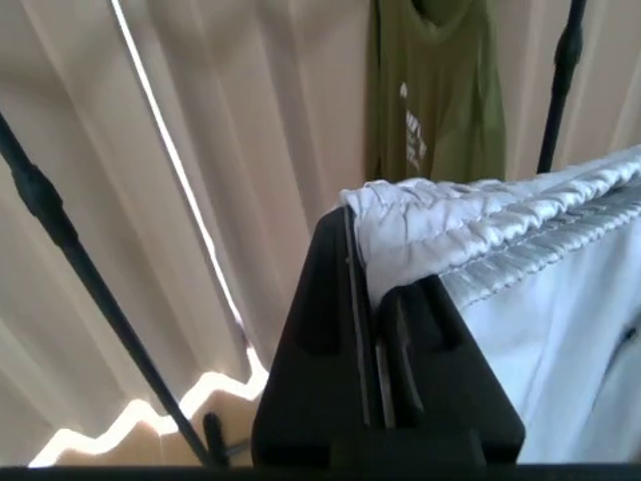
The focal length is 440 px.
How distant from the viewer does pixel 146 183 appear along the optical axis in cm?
68.6

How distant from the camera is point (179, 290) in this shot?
82.4cm

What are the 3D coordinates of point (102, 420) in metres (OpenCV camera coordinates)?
(-0.482, 0.397, 0.963)

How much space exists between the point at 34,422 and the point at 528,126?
3.956 ft

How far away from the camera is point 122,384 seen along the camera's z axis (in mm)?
916

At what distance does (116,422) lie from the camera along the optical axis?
995mm

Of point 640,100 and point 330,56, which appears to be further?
point 640,100

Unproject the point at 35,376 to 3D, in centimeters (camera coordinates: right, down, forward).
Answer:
(-54.0, 25.7, 82.7)

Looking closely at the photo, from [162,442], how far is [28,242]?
1.917 feet

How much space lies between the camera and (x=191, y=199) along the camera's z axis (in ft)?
2.400

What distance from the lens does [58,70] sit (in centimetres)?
56.4

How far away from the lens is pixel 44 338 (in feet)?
2.589

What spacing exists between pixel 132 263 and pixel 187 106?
29.8 cm

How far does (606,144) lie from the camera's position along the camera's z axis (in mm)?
1055

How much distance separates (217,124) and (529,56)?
609 mm

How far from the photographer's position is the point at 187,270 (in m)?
0.803

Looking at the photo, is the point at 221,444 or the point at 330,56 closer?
the point at 330,56

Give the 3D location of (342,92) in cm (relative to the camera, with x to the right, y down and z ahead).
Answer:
(3.6, -24.6, 72.5)

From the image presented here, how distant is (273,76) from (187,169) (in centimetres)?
19.8

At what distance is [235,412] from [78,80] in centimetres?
77.9

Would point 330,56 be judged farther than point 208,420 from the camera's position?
No
